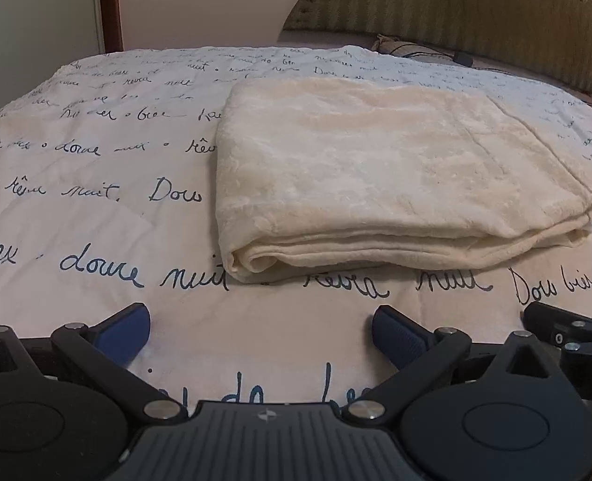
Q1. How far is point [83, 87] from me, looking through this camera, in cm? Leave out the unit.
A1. 38.8

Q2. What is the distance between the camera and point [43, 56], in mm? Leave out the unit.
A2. 808

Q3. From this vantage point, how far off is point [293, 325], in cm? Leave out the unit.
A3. 14.5

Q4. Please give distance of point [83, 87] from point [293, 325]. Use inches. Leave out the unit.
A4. 18.0

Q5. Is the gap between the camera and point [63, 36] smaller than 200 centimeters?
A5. Yes

